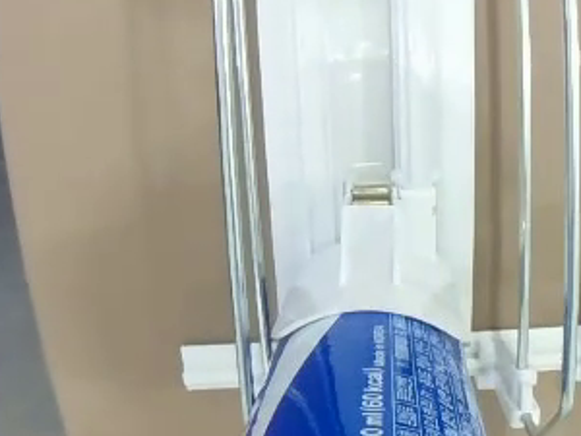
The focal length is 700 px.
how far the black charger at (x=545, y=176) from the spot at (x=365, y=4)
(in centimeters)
No black charger visible
What is the depth value of the dispenser at (x=378, y=111)? (in centimeters)
21.2 cm
